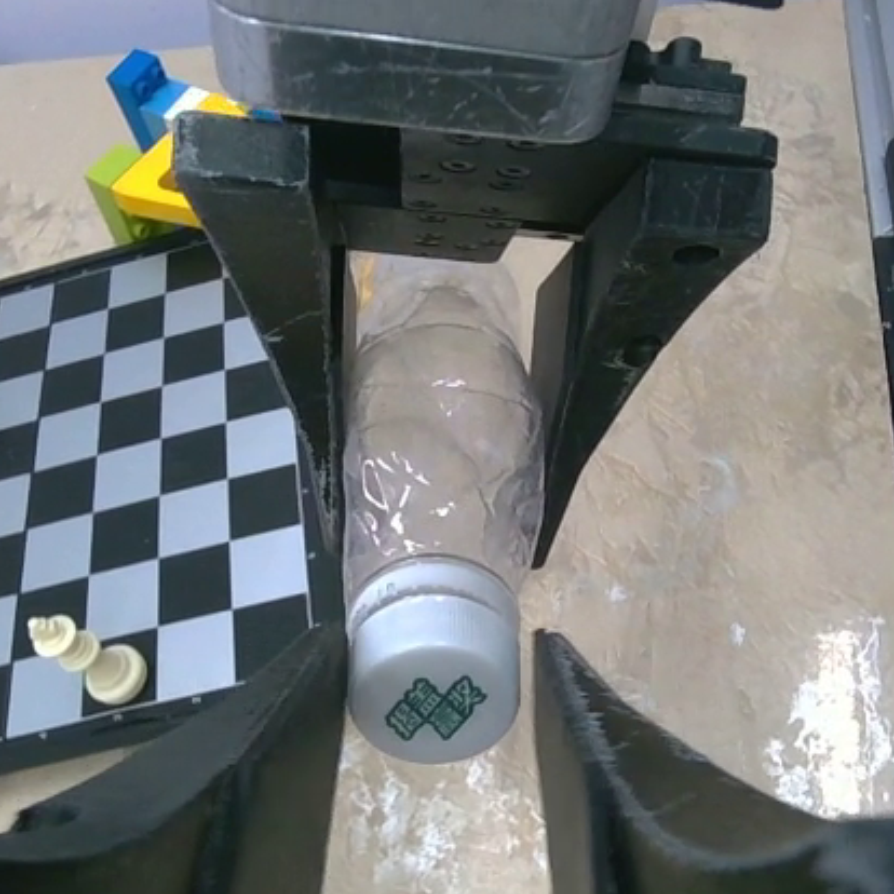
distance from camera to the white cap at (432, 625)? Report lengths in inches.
Around 5.4 inches
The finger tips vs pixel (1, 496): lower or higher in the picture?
Lower
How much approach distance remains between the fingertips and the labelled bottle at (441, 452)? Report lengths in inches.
Around 1.6 inches
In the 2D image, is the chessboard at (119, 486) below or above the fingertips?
Above
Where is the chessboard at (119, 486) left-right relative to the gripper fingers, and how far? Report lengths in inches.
6.8 inches to the left
